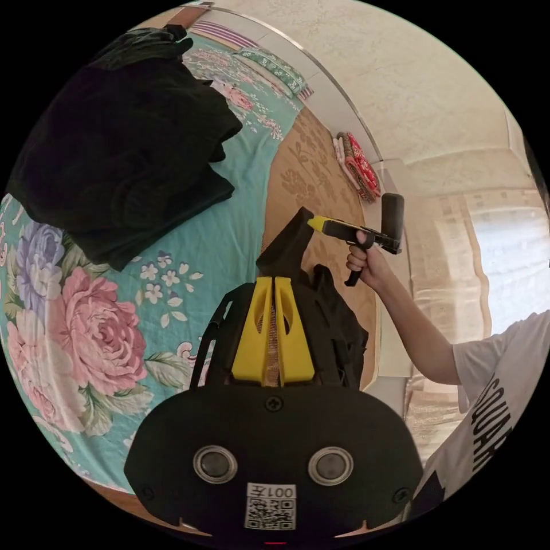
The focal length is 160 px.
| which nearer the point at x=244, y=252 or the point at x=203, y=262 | The point at x=203, y=262 |
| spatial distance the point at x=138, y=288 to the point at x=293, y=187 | 58.2 centimeters |
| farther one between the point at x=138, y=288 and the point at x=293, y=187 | The point at x=293, y=187 |
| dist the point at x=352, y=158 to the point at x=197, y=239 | 156.3 centimeters |
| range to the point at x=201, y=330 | 23.9 centimeters |
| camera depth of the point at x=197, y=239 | 26.4 centimeters |
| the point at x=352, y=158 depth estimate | 113.4 centimeters |
